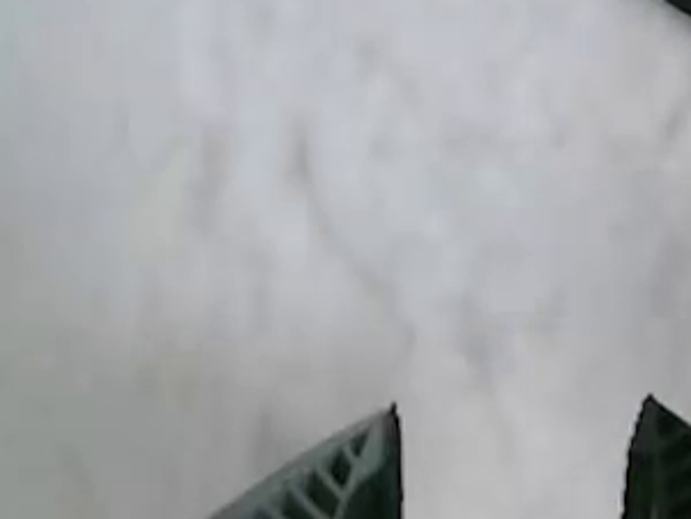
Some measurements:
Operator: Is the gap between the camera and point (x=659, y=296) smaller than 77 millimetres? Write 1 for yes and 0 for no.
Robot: 0
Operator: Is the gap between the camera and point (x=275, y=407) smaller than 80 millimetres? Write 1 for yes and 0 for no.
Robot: 0
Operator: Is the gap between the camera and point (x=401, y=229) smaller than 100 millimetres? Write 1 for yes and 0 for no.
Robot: 0
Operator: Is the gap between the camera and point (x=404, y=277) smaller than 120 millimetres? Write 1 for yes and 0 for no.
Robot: 0
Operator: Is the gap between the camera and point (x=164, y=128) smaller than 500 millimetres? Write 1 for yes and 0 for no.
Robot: 1
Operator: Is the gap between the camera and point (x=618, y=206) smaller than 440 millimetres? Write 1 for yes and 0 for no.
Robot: 1
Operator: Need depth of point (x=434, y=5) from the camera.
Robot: The depth is 220 millimetres.
